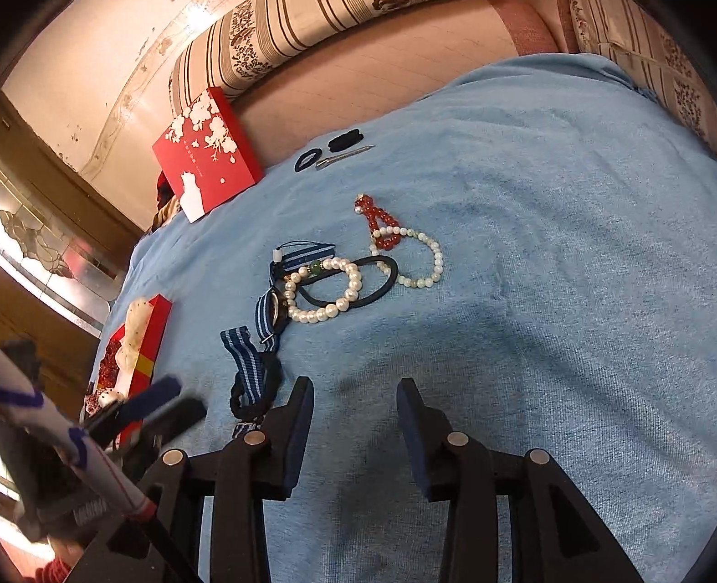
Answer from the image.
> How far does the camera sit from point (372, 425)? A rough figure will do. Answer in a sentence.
Seen from the camera, point (372, 425) lies at a depth of 14 cm.
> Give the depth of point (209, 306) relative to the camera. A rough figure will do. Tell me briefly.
The scene depth at point (209, 306) is 31 cm.
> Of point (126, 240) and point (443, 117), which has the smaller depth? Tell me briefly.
Depth-wise, of point (126, 240) and point (443, 117), the nearer is point (443, 117).
